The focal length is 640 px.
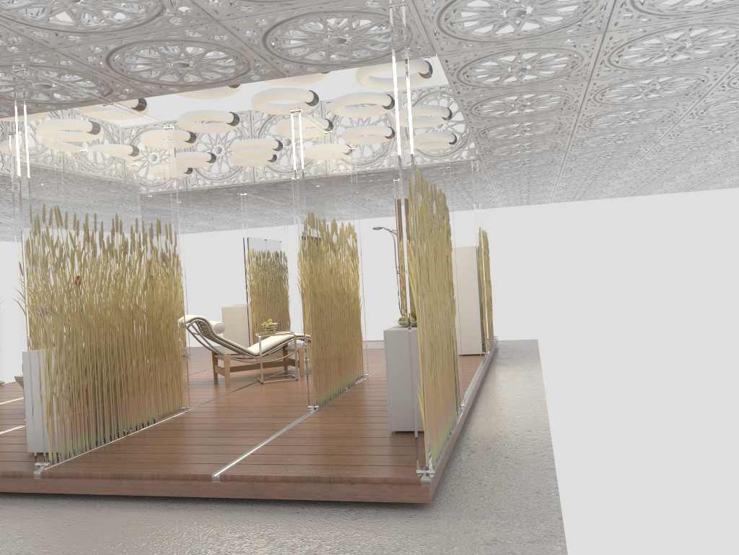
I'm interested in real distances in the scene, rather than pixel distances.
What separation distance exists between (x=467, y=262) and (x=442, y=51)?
13.5 ft

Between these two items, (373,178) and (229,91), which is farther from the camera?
(373,178)

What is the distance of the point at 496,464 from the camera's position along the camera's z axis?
4.21 metres

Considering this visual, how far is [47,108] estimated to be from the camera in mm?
4296

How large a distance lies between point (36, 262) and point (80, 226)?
513mm

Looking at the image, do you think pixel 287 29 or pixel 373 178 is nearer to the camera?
pixel 287 29

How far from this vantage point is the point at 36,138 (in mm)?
4185

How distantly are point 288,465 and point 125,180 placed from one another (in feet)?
8.83

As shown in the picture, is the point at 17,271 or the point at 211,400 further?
the point at 211,400

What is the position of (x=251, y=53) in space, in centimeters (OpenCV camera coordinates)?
(-86, -163, 468)

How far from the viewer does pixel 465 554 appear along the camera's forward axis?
2.88 metres

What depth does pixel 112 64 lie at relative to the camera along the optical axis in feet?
15.5

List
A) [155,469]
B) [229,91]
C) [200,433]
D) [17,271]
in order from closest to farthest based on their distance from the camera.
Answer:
[155,469] < [200,433] < [17,271] < [229,91]

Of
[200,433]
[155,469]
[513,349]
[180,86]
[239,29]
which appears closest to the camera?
[155,469]

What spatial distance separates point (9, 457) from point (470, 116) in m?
5.31

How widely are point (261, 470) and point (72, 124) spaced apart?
2.76 m

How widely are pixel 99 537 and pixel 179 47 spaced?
3.17 m

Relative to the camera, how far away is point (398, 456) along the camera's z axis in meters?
3.94

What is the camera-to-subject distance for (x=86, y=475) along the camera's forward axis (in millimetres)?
3994

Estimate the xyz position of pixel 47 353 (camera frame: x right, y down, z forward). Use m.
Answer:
(-2.10, 0.49, 4.17)

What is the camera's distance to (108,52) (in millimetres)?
4489

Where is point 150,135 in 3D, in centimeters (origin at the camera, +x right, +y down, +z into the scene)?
(-187, -121, 548)

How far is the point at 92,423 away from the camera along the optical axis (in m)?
4.55
